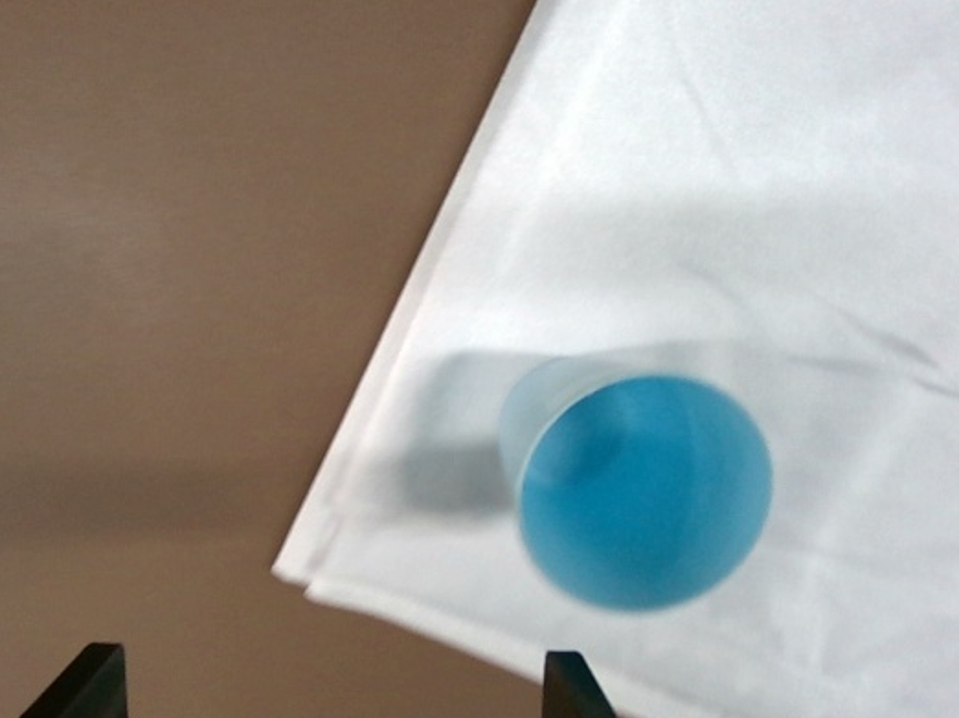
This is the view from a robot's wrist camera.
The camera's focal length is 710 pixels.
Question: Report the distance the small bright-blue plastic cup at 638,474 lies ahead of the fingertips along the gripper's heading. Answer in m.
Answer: roughly 0.116 meters

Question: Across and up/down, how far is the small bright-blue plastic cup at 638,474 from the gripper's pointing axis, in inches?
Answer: 4.4 inches right and 1.1 inches up

